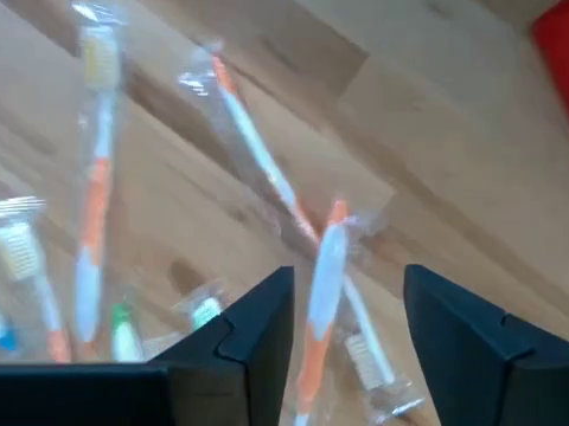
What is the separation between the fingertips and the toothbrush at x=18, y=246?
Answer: 22cm
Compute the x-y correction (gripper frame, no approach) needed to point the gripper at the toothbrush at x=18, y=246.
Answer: 19cm left; 4cm down
